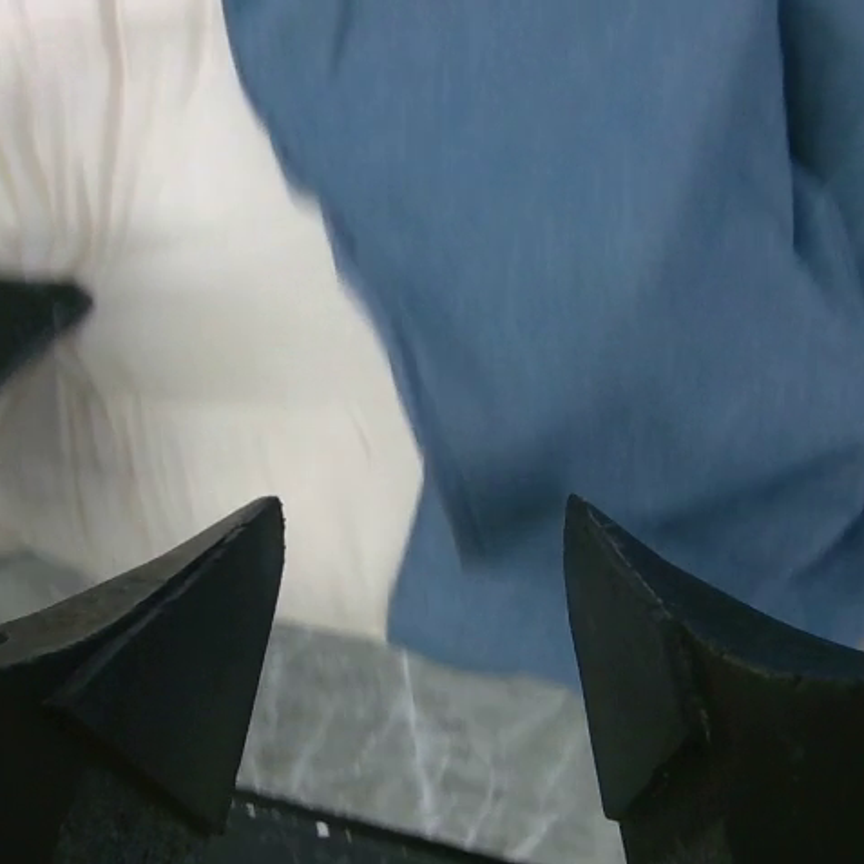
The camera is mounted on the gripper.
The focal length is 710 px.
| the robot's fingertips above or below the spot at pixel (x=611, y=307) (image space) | below |
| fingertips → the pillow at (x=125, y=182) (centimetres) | 20.4 |
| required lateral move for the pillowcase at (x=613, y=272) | right |
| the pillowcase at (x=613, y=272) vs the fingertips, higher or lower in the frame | higher |
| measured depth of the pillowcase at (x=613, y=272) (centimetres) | 18.8 |
